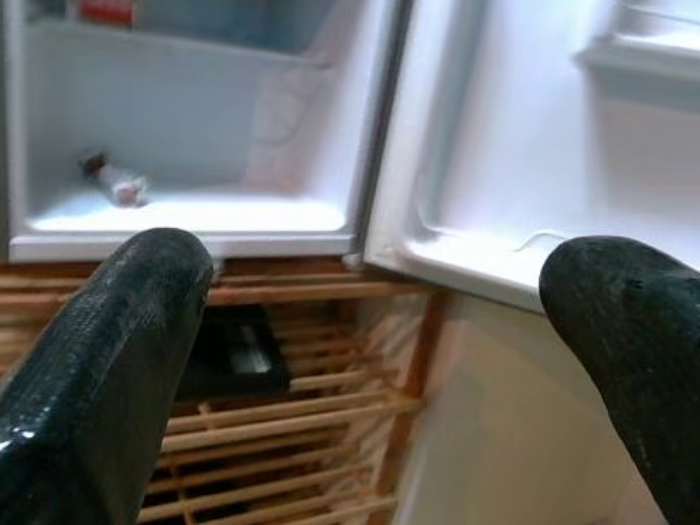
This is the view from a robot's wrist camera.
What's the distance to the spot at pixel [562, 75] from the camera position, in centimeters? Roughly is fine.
around 51cm
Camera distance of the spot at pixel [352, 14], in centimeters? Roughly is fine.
around 63cm
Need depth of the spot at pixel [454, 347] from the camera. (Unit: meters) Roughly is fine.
around 0.72m
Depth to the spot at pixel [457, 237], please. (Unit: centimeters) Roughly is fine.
around 59cm
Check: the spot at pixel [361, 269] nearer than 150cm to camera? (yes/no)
yes
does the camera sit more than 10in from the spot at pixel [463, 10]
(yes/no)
yes
